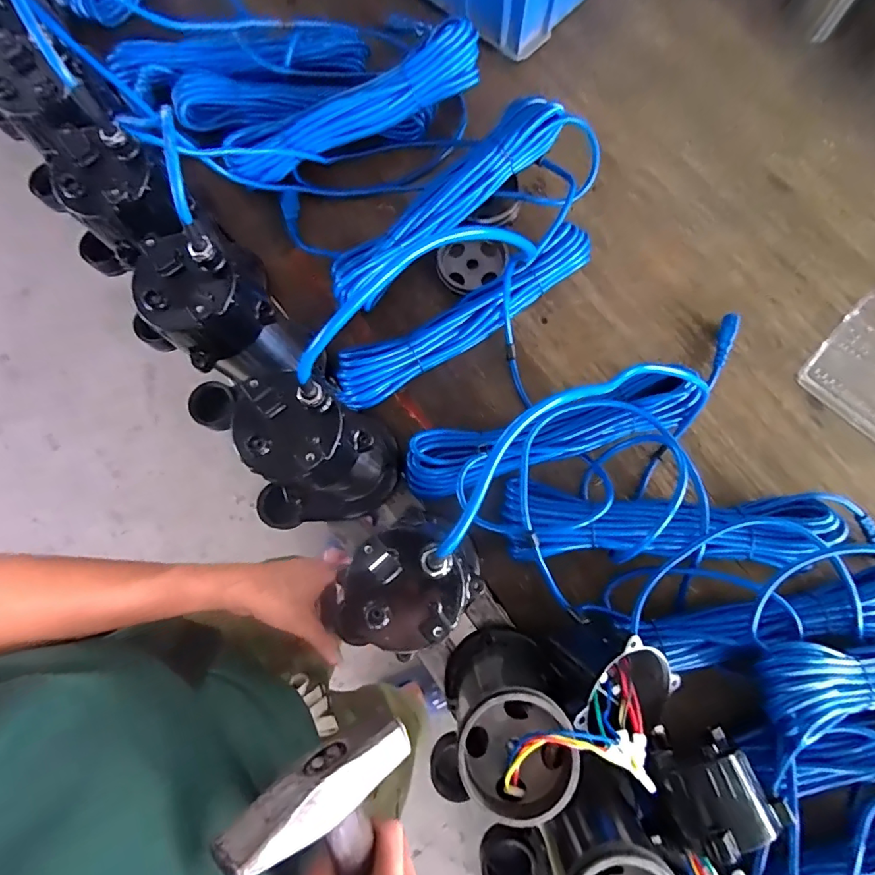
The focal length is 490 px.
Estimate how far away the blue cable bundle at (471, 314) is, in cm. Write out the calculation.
Endpoints: (337, 390), (591, 245)
Physical span ≈ 34.9 cm
Span in pixels = √((591 − 337)² + (390 − 245)²) = 292 px
Distance from the camera = focal length × physical span ÷ span in pixels = 490 × 34.9 ÷ 292 = 58.6 cm
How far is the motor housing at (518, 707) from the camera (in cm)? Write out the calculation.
Endpoints: (483, 628), (537, 826)
Physical span ≈ 18.3 cm
Span in pixels = √((537 − 483)² + (826 − 628)²) = 205 px
Distance from the camera = focal length × physical span ÷ span in pixels = 490 × 18.3 ÷ 205 = 43.7 cm
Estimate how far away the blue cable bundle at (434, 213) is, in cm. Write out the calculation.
Endpoints: (336, 300), (558, 102)
Physical span ≈ 36.0 cm
Span in pixels = √((558 − 336)² + (300 − 102)²) = 297 px
Distance from the camera = focal length × physical span ÷ span in pixels = 490 × 36.0 ÷ 297 = 59.4 cm
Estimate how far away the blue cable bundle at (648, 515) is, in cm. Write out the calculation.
Endpoints: (503, 519), (848, 536)
Physical span ≈ 37.7 cm
Span in pixels = √((848 − 503)² + (536 − 519)²) = 345 px
Distance from the camera = focal length × physical span ÷ span in pixels = 490 × 37.7 ÷ 345 = 53.5 cm
